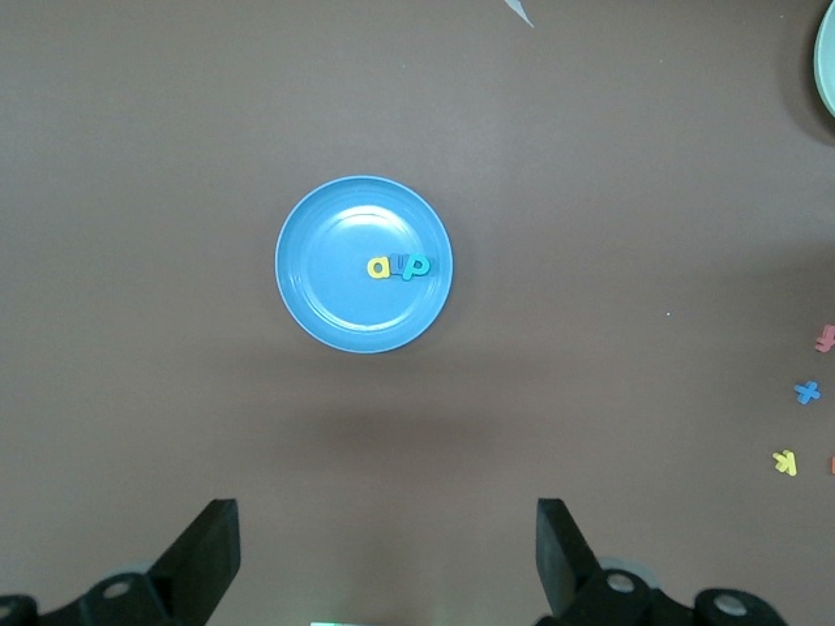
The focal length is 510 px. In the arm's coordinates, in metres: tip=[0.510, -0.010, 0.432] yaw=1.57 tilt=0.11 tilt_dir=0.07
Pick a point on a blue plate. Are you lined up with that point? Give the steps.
Blue plate: pixel (363, 251)
Going straight down, the gripper lands at: (409, 299)
Error right in the image ≈ -0.051 m
Error up in the image ≈ 0.057 m
Image right, in the arm's axes = (cos(yaw), sin(yaw)) = (cos(1.57), sin(1.57)) = (0.001, 1.000)
Image up, in the arm's axes = (-sin(yaw), cos(yaw)) = (-1.000, 0.001)
Move = error right · image right + error up · image up = -0.051 · (0.001, 1.000) + 0.057 · (-1.000, 0.001) = (-0.057, -0.051) m
New position = tip + move = (0.510, -0.010) + (-0.057, -0.051) = (0.453, -0.061) m
Length of the move = √((-0.057)² + (-0.051)²) = 0.076 m
Lined up (within 0.02 m)? 0.076 ≥ 0.02, so no
